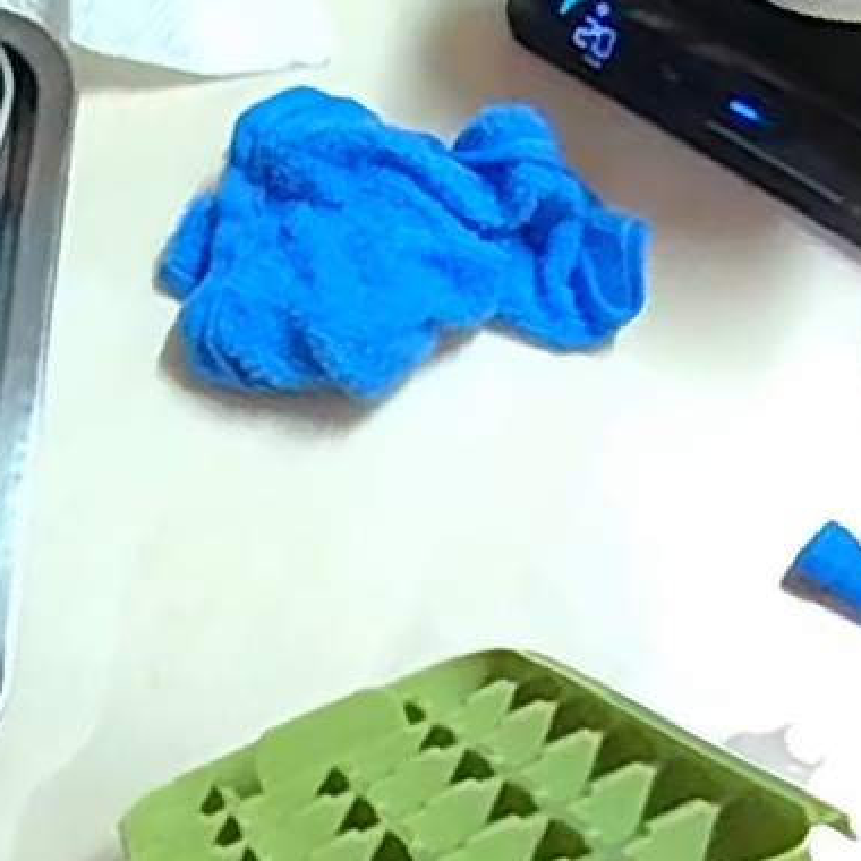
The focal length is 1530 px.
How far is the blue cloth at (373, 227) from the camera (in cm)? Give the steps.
Endpoints: (161, 249), (648, 291)
True span ≈ 15.2 cm
Apparent span = √((648 − 161)² + (291 − 249)²) = 489 px
Depth = focal length × true span / apparent span = 1530 × 15.2 / 489 = 47.6 cm
